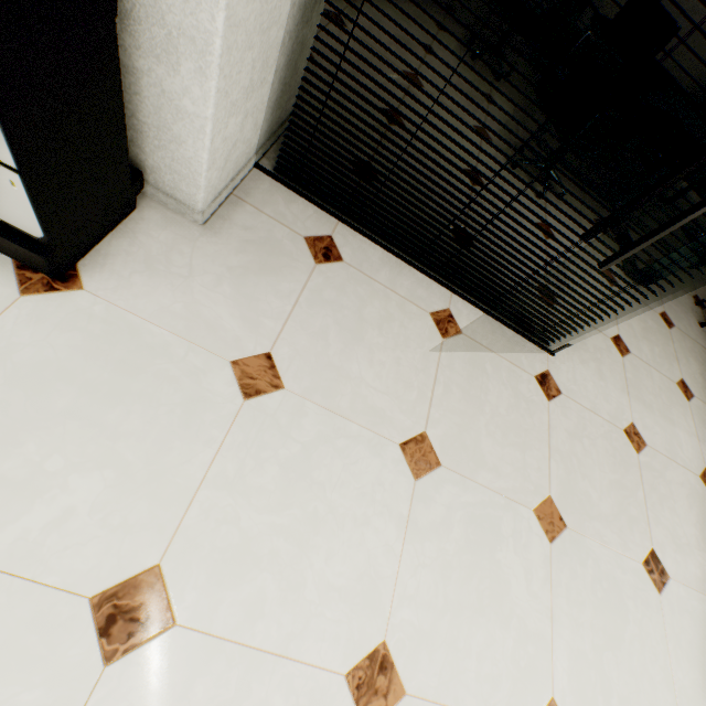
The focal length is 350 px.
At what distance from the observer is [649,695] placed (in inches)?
59.3

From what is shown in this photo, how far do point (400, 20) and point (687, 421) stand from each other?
4.26 meters

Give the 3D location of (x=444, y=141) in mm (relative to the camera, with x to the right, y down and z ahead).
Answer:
(706, -1640, 2740)

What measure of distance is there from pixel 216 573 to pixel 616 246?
4132 millimetres

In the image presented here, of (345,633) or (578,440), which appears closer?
(345,633)

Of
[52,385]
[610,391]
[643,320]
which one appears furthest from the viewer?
[643,320]

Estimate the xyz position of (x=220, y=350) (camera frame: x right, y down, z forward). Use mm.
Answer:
(-491, -10, 1303)

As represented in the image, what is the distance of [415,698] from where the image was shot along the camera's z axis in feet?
3.68

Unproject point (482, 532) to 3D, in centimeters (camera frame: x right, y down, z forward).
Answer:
(54, 75, 148)

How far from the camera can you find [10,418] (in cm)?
97

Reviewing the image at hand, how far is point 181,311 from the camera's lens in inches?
51.1

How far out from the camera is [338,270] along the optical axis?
1.72m

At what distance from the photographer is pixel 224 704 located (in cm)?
93

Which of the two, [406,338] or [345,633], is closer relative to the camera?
[345,633]

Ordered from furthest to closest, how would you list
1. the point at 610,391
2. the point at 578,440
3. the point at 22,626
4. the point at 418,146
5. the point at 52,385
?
the point at 418,146
the point at 610,391
the point at 578,440
the point at 52,385
the point at 22,626

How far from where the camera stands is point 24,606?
0.84 meters

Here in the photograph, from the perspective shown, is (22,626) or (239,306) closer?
(22,626)

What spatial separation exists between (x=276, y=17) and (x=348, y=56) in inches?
72.1

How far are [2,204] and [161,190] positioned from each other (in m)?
0.54

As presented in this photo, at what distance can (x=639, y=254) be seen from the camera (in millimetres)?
3598

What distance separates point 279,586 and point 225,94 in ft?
5.05

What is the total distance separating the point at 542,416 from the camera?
1936mm

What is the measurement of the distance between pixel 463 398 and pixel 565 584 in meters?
0.90
